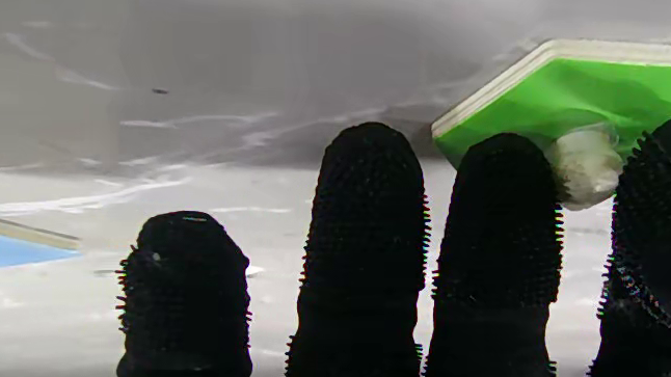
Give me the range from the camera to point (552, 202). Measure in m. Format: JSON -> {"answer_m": 0.095}
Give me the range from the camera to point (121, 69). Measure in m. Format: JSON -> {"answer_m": 0.084}
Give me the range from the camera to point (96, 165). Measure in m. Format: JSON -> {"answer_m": 0.110}
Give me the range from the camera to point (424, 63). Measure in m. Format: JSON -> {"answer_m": 0.080}
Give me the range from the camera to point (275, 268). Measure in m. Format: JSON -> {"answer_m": 0.169}
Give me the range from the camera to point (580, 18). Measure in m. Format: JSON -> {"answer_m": 0.070}
